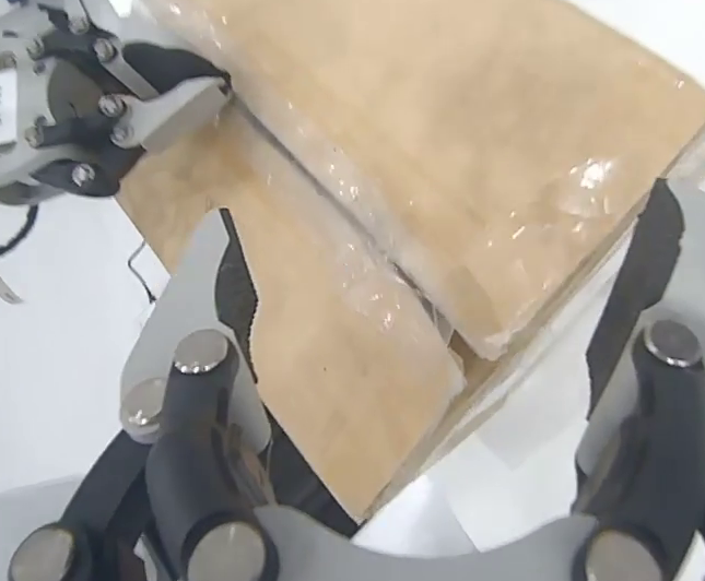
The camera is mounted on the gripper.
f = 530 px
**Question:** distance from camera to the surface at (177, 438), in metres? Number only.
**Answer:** 0.08

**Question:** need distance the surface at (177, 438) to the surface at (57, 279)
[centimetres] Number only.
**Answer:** 218

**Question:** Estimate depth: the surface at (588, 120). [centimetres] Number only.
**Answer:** 16

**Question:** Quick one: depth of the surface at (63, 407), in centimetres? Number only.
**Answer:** 200

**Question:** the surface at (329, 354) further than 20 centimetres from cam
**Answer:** Yes

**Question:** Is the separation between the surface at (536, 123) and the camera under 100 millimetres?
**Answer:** No

